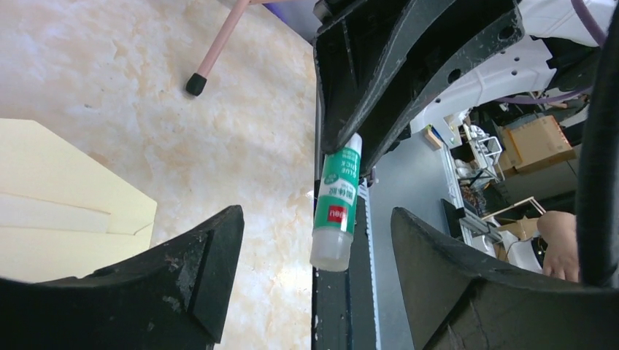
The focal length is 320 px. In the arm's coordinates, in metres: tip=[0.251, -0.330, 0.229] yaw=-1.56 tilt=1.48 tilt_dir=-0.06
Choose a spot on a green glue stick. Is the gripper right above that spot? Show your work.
Green glue stick: at (336, 204)
Going straight down, the gripper lands at: (314, 215)
Error right in the image ≈ 0.005 m
Error up in the image ≈ 0.004 m
Image right, in the arm's axes = (cos(yaw), sin(yaw)) = (cos(-1.56), sin(-1.56)) = (0.011, -1.000)
Image up, in the arm's axes = (-sin(yaw), cos(yaw)) = (1.000, 0.011)
Move = error right · image right + error up · image up = 0.005 · (0.011, -1.000) + 0.004 · (1.000, 0.011) = (0.004, -0.005) m
Goal = tip + move = (0.251, -0.330) + (0.004, -0.005) = (0.255, -0.335) m
Length of the move = √(0.004² + (-0.005)²) = 0.006 m
Lined up (within 0.02 m)? 0.006 < 0.02, so yes
